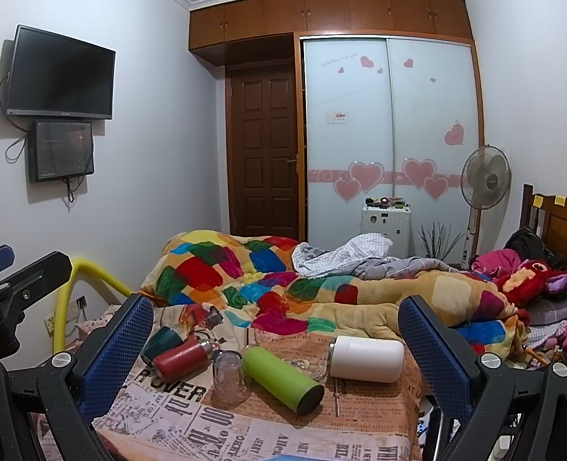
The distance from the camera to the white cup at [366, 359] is 0.48 m.
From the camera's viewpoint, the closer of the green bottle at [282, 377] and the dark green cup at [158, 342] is the green bottle.
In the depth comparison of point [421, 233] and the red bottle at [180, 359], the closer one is the red bottle at [180, 359].
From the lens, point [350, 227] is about 2.38 m away.
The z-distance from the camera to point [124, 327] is 0.09 m.
